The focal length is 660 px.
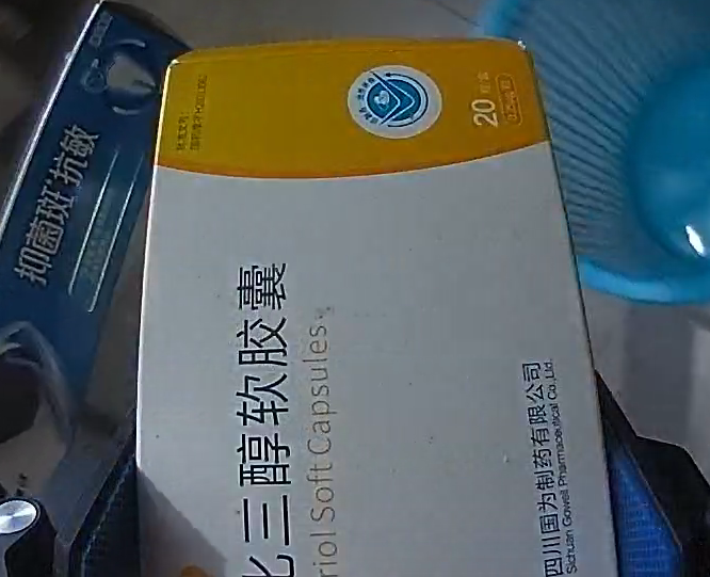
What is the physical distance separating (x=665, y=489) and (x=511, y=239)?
0.153 feet

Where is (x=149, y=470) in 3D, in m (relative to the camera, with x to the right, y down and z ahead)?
(-0.031, 0.028, 0.094)

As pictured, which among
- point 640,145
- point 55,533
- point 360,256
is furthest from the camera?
point 640,145

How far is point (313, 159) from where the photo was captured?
0.11 meters

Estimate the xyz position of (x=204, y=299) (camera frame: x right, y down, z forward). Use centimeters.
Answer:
(-2.4, 0.2, 10.4)

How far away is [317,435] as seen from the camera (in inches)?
3.78

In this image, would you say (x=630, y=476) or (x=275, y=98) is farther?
(x=275, y=98)

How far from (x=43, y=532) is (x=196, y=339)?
0.04m

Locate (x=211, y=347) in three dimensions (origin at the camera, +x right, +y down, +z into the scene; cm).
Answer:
(-2.2, 0.9, 10.1)

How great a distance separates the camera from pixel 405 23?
0.70 m

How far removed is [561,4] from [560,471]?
397 millimetres

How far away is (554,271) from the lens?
0.338 ft

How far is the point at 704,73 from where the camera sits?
0.42m

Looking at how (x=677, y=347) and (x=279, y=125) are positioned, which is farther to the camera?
(x=677, y=347)

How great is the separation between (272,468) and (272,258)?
1.31 inches

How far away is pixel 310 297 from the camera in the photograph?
4.06 inches

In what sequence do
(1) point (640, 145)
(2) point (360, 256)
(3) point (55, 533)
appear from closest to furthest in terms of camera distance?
(3) point (55, 533)
(2) point (360, 256)
(1) point (640, 145)

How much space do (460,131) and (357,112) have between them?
1.8 cm

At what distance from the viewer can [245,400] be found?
0.322ft

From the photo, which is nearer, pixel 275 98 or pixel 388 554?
pixel 388 554

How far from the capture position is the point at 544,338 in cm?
9.9

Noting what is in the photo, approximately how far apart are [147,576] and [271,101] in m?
0.08

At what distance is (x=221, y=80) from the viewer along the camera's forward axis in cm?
11.8
